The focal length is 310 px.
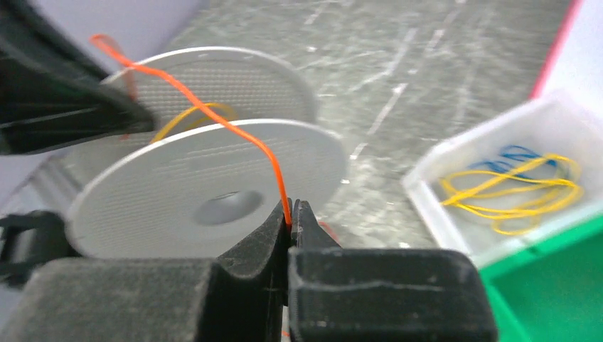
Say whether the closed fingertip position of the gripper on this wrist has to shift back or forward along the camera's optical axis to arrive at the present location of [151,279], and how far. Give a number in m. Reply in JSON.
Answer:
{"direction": "back", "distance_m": 0.117}

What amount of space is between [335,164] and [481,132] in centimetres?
18.6

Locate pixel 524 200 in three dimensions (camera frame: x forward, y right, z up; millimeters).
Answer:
(346, 246, -35)

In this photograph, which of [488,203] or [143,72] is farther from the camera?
[488,203]

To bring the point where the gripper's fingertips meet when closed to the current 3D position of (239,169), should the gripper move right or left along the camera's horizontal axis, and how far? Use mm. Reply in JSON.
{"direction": "left", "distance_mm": 35}

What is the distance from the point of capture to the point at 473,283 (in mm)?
32

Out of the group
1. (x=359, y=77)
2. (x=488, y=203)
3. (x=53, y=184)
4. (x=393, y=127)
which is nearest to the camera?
(x=488, y=203)

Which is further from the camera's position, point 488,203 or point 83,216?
point 488,203

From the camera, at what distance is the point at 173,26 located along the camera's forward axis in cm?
68.3

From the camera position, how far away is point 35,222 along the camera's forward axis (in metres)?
0.359

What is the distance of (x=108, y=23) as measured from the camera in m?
0.585

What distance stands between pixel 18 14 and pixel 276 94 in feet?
0.478

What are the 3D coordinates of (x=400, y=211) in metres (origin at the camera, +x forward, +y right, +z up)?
(0.382, 0.116, -0.052)

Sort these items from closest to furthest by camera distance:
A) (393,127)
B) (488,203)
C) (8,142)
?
(8,142) → (488,203) → (393,127)

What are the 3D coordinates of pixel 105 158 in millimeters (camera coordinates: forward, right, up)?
(218, -144, 8)

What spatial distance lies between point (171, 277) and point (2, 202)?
31.53 inches

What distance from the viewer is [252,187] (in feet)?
0.691

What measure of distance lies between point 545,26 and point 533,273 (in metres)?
0.349

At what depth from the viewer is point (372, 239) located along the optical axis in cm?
37.7

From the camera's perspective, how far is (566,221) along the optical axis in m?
0.262

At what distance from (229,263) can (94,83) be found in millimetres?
158

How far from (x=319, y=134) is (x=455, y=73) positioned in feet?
1.132

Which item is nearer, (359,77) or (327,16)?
(359,77)

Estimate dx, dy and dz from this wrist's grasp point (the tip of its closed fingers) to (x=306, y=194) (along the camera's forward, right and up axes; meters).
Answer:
(0.094, 0.005, -0.001)

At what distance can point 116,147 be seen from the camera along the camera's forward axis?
216 millimetres

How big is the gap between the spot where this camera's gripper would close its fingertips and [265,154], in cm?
5.0

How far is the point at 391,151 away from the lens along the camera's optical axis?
0.419m
